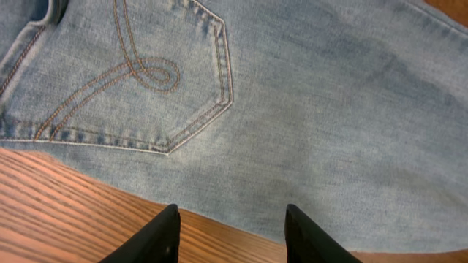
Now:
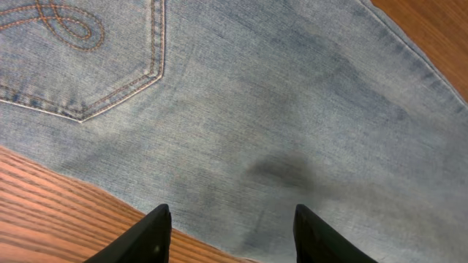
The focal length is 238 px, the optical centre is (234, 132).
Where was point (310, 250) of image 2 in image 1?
on the gripper
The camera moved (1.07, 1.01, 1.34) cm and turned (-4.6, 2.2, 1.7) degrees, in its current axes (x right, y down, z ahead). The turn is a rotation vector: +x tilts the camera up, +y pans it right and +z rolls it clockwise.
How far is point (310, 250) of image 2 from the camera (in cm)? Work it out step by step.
Same point in image 1: it moves with the camera, so can't triangulate
Estimated depth ≈ 7.9 cm
